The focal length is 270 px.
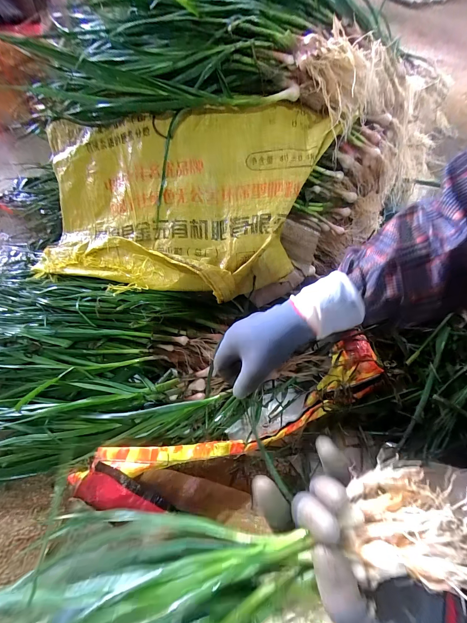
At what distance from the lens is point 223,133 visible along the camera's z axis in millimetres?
400

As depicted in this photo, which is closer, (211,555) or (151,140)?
(211,555)

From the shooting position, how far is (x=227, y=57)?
37.1cm

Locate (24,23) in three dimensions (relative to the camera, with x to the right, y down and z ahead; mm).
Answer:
(-658, -908, 849)

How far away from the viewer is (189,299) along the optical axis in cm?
43.5

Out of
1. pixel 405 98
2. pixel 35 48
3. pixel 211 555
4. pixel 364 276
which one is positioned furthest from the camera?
pixel 405 98

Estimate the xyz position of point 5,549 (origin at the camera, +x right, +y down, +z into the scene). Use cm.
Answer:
(-29.6, 30.9, 34.2)

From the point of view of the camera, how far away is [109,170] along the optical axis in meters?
0.46

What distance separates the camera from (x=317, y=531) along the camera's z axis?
0.18 m

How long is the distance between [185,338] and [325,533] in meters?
0.30

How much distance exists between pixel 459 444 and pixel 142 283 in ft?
1.71

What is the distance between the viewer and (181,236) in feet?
1.38

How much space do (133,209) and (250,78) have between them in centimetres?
25.8

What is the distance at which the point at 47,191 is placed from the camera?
22.59 inches

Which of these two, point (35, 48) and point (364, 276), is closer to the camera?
point (364, 276)

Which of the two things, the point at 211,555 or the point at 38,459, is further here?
the point at 38,459

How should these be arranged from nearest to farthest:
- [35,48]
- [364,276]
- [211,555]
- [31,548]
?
[211,555] → [364,276] → [31,548] → [35,48]

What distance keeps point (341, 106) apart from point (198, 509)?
579 mm

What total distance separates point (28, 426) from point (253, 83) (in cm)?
59.7

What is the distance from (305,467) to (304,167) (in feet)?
1.44

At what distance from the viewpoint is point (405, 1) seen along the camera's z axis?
1.50 metres

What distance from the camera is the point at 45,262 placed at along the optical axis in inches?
17.94

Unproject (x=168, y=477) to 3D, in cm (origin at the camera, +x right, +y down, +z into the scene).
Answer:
(-9.1, 23.3, 37.4)
